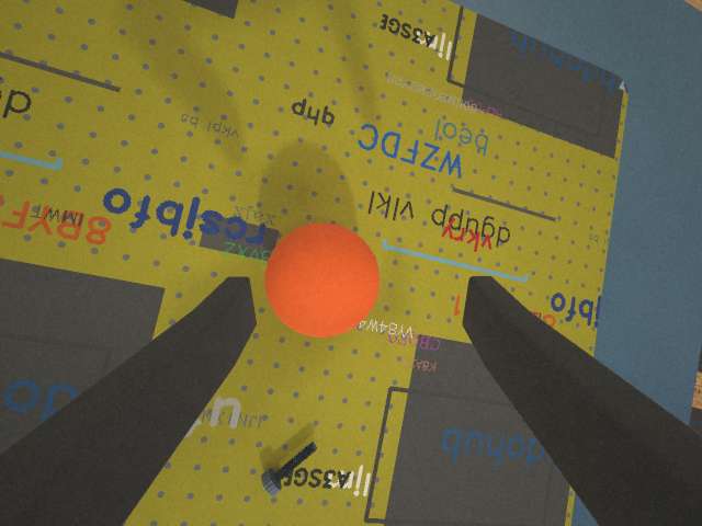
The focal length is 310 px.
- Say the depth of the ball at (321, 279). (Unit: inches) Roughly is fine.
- 6 inches.
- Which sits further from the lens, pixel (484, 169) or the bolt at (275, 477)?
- Pixel (484, 169).
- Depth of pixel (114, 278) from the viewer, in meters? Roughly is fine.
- 0.19 meters.
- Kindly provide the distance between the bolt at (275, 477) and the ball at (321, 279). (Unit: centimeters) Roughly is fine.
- 14 centimeters.
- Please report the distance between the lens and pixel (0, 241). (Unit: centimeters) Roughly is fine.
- 18 centimeters.
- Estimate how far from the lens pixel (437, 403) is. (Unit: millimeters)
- 233 millimeters.
